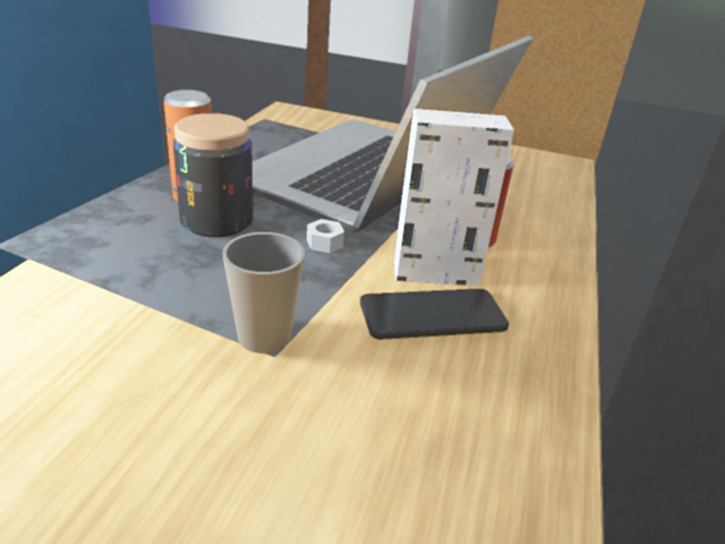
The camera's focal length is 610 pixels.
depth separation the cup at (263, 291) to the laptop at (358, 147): 45.2 cm
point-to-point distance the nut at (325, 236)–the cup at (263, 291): 20.5 cm
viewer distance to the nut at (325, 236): 69.4 cm
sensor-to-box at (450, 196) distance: 61.0 cm
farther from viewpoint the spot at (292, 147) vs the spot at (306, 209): The spot at (292, 147)
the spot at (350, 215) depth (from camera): 75.9 cm
